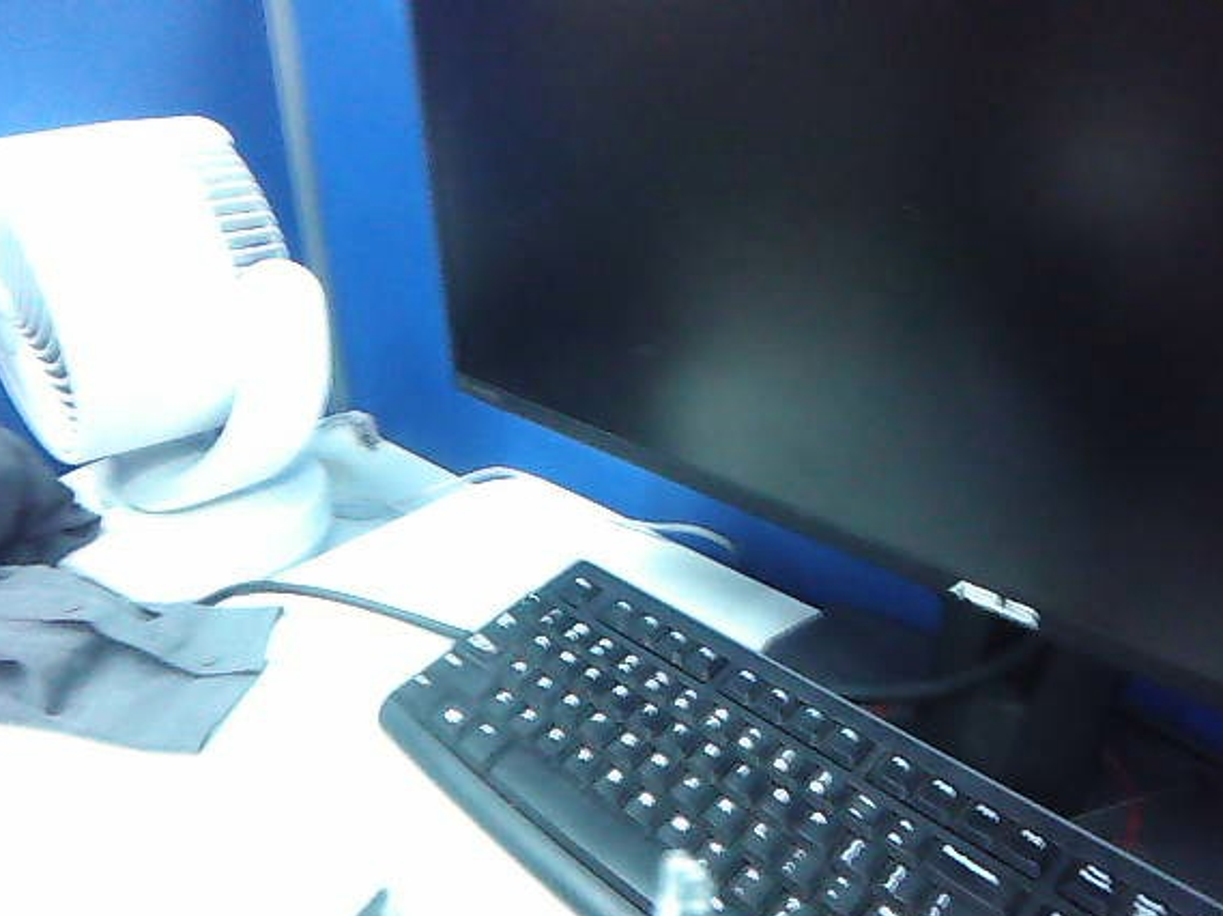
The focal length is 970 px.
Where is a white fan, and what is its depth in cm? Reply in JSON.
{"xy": [149, 321], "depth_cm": 56.0}
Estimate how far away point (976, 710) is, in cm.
42.4
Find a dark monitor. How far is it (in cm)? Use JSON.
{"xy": [927, 280], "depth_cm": 32.0}
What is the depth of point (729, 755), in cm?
43.5
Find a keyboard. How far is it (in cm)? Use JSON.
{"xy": [899, 893], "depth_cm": 37.5}
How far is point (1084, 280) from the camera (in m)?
0.286
